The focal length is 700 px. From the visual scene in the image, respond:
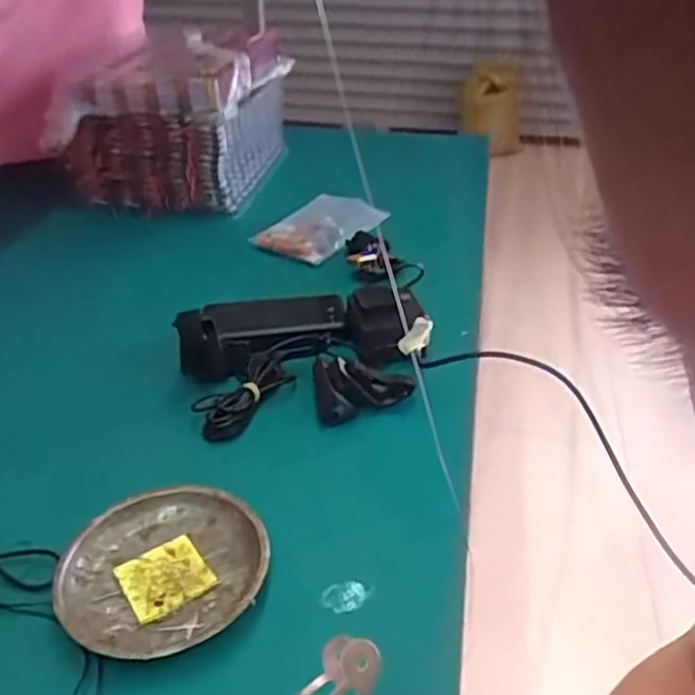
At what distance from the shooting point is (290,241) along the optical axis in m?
0.949

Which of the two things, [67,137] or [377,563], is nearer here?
[377,563]

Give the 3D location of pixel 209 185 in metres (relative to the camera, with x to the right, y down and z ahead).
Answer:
(-0.205, -0.242, 1.042)

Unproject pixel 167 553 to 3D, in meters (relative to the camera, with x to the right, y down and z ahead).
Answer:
(-0.134, 0.153, 0.521)

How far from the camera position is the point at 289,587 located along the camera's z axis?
0.491 m

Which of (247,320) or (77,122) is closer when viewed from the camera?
(247,320)

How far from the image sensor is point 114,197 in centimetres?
106.4

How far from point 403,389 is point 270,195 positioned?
64.0 centimetres

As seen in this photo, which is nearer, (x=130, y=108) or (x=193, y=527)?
(x=193, y=527)

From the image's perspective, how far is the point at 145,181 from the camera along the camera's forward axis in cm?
101.3

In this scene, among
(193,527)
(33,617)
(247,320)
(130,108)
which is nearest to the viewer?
(33,617)

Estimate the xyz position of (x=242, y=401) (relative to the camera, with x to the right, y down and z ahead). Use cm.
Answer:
(-9.7, 5.0, 64.5)

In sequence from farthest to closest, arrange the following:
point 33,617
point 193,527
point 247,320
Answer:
point 247,320
point 193,527
point 33,617

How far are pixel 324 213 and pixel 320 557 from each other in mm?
616

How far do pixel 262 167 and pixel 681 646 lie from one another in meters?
0.986

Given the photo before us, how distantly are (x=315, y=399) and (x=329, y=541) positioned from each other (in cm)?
18.3

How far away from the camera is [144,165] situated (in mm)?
1013

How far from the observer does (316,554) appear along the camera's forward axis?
506 millimetres

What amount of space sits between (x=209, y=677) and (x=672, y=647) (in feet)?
0.978

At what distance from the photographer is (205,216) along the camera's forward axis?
104.9 centimetres

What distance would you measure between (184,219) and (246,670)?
72.6 centimetres

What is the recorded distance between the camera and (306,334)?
2.424ft

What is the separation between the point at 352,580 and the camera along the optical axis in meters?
0.502
